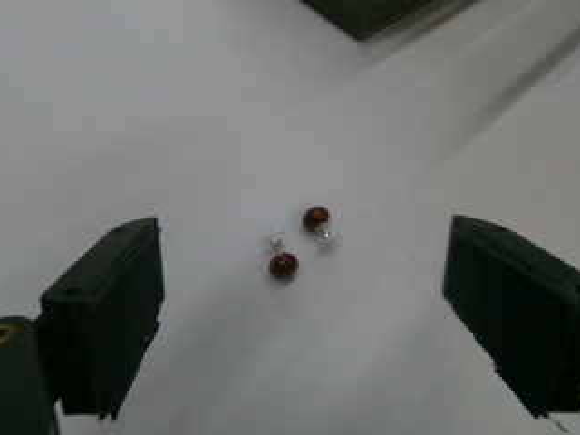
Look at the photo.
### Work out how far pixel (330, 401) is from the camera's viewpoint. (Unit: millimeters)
133 millimeters

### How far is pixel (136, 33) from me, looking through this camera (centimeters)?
21.6 centimeters

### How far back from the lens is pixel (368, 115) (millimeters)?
209 millimeters

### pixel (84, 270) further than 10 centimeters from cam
no

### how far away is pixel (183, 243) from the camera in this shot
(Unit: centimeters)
15.5 centimeters

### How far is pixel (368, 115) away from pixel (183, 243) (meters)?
0.118 meters

